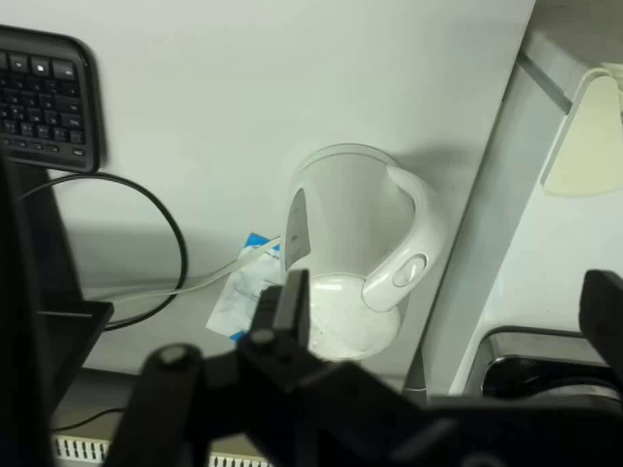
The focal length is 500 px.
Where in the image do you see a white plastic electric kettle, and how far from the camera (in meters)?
[352,227], 0.486 meters

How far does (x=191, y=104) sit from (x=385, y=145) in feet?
0.786

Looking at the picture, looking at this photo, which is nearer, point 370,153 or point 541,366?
point 541,366

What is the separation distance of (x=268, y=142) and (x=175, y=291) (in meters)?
0.293

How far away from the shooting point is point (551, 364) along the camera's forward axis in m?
0.519

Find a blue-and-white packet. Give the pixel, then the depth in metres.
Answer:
[245,287], 0.762 metres

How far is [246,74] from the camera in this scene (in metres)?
0.582

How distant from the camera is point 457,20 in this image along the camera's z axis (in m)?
0.521

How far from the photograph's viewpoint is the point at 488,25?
1.707 ft

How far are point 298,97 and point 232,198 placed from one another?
0.170 metres

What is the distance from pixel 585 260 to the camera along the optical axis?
51.0 cm

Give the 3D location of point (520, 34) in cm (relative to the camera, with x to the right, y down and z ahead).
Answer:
(22.7, -21.7, 52.2)

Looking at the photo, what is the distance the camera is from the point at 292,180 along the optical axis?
0.645 m

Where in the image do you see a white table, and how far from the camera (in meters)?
[210, 92], 0.599 meters

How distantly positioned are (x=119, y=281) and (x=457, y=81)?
572mm

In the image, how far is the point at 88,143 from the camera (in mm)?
627

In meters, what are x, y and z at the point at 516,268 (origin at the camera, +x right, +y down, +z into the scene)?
(0.225, 0.038, 0.528)

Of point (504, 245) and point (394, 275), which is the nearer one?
point (394, 275)

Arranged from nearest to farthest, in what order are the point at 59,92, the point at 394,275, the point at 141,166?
the point at 394,275 < the point at 59,92 < the point at 141,166

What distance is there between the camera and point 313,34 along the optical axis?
547 mm

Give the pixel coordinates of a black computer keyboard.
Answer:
(35,105)
